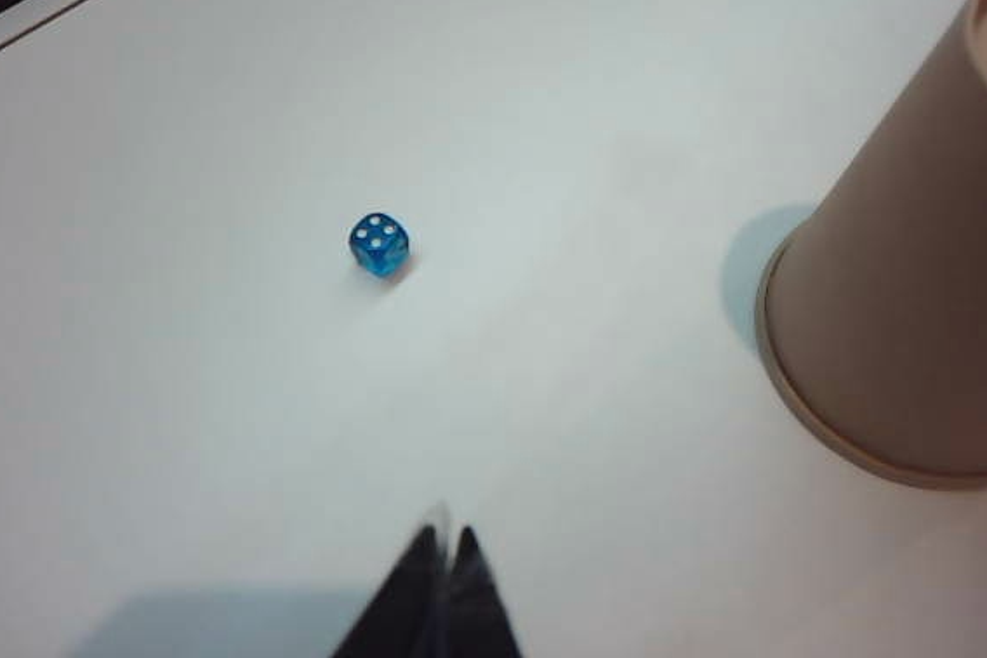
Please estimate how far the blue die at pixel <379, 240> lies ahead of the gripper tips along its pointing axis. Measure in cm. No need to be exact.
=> That'd be 11cm.
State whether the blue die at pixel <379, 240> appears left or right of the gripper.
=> Left, that's it.
